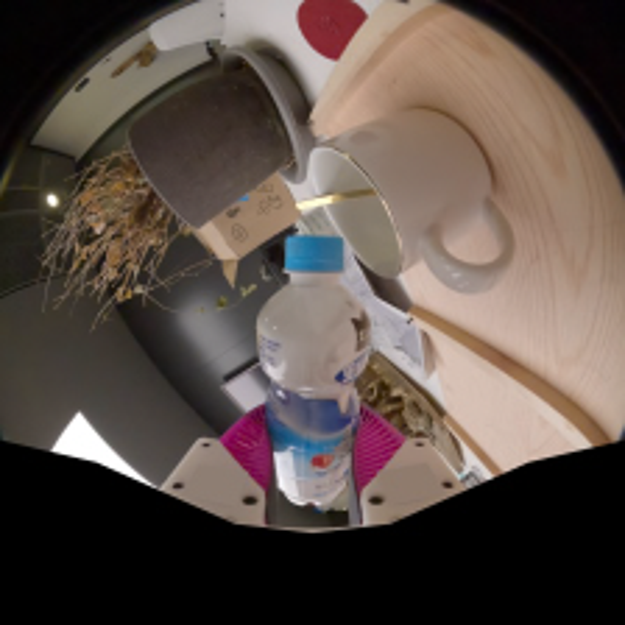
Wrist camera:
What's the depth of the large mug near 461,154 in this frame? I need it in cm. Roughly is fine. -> ~8 centimeters
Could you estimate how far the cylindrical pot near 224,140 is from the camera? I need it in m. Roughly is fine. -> ~0.21 meters
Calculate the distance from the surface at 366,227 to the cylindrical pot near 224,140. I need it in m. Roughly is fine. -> ~0.20 meters
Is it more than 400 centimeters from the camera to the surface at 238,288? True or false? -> false
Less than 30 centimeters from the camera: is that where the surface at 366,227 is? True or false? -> true
